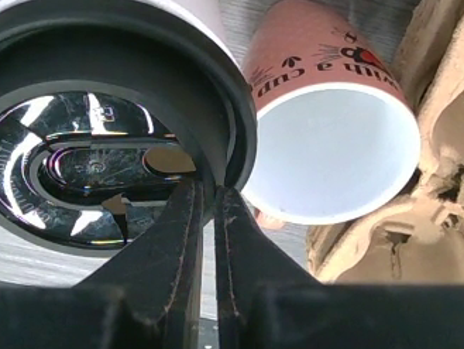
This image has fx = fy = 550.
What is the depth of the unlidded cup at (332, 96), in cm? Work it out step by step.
Real size ≈ 8.9 cm
Opposite edges: (332, 10), (332, 222)
Size in the image = 222 - 10 = 212 px
Depth = focal length * real size / size in the image = 550 * 8.9 / 212 = 23.1 cm
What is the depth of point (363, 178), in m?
0.223
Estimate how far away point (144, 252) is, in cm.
9.4
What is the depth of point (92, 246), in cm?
16.6
